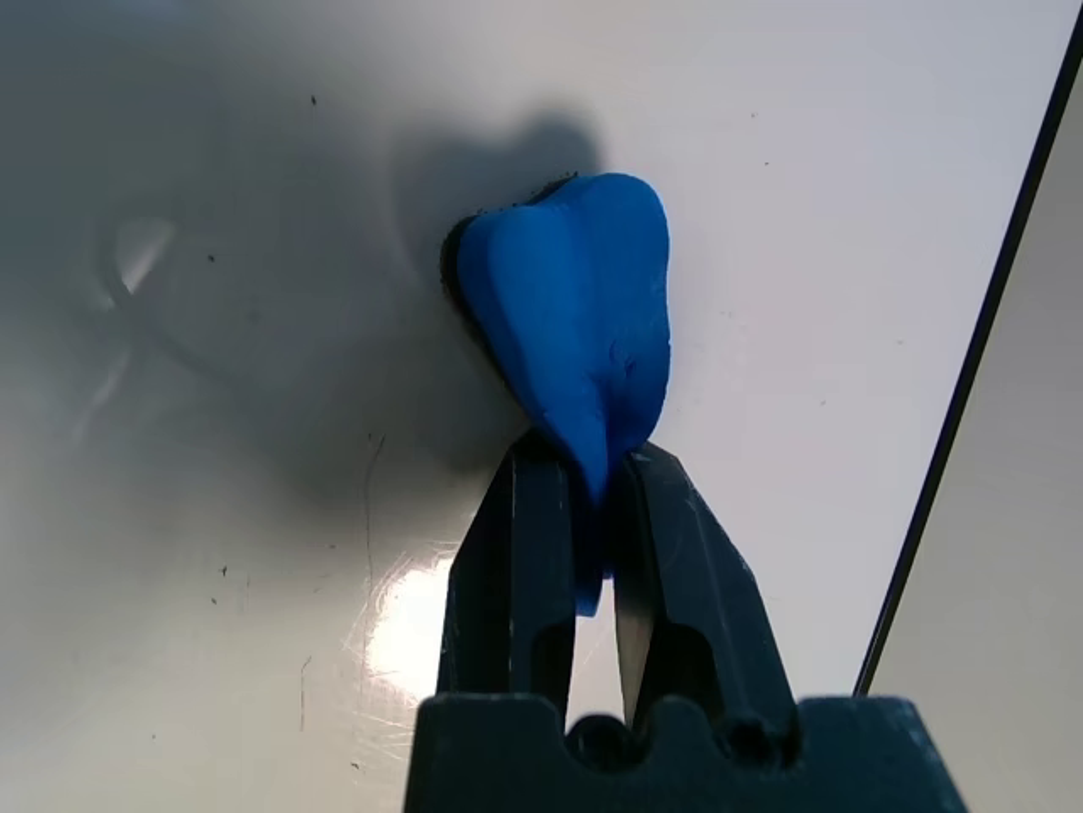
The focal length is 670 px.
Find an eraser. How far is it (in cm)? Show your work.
Location: (574, 331)
Endpoints: (526, 201), (659, 412)
Span in the image = sqrt((659 - 526)^2 + (412 - 201)^2) = 249 px
True span ≈ 4.1 cm
Distance = focal length * true span / span in the image = 670 * 4.1 / 249 = 11.0 cm
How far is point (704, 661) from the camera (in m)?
0.076
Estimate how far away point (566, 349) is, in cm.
10.5
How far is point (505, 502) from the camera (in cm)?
9.6
